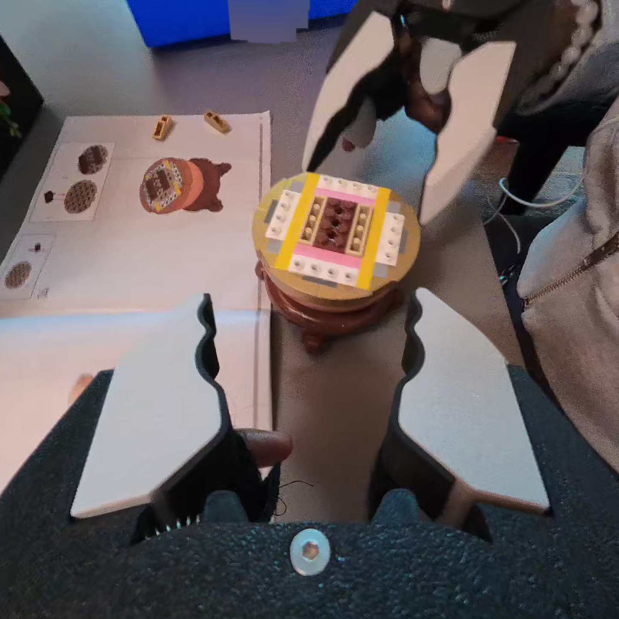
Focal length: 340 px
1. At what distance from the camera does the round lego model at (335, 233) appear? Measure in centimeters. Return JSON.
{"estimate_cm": 17.0}
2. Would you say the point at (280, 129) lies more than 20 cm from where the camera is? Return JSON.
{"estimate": true}
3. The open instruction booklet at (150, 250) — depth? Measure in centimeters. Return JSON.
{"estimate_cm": 23.9}
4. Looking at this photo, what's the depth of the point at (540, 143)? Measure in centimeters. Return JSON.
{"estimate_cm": 38.7}
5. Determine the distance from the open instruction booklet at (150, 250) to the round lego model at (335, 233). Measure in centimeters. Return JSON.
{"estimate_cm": 14.2}
